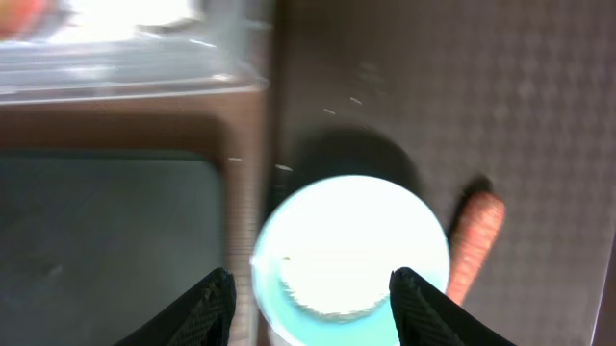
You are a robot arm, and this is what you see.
The carrot-like stick seen at [482, 216] is how far from the camera? ~21.8 centimeters.
